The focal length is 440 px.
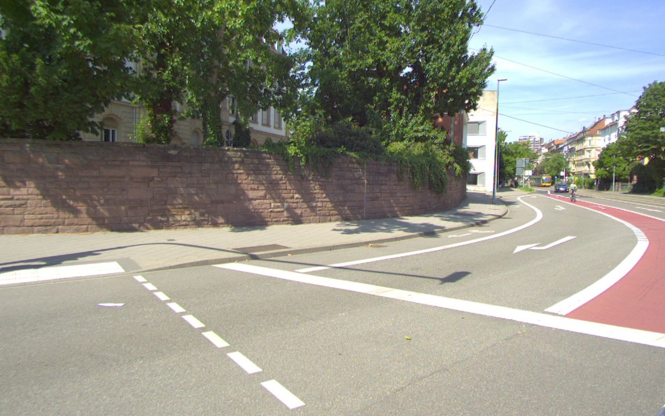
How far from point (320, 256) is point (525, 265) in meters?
4.08

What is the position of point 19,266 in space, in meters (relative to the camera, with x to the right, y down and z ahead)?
(-5.53, 0.99, 7.76)

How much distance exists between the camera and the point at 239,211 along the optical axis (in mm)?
13638

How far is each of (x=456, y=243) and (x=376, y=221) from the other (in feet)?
15.1

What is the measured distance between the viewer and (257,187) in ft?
45.7

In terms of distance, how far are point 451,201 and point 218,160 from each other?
50.6 feet

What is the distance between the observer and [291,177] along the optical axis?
14639mm

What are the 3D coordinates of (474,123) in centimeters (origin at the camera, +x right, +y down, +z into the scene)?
(2001, -1148, 6238)

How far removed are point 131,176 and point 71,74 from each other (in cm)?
286

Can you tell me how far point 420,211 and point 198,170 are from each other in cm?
1101

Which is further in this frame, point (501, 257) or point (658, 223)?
point (658, 223)

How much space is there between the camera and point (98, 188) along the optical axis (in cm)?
1167

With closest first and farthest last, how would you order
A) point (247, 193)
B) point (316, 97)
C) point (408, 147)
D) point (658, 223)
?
point (247, 193)
point (658, 223)
point (408, 147)
point (316, 97)

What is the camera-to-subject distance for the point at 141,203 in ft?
39.9

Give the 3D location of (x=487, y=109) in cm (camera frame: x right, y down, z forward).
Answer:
(2144, -1317, 6149)

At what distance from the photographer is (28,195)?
11.0 m

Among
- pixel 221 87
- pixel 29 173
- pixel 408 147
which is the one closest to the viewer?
pixel 29 173

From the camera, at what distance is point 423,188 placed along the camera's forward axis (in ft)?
67.3

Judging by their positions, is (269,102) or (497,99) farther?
(497,99)

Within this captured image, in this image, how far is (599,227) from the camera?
1657 centimetres

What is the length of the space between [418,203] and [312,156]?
6958 millimetres

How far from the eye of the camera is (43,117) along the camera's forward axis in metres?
10.6

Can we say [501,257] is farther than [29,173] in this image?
No
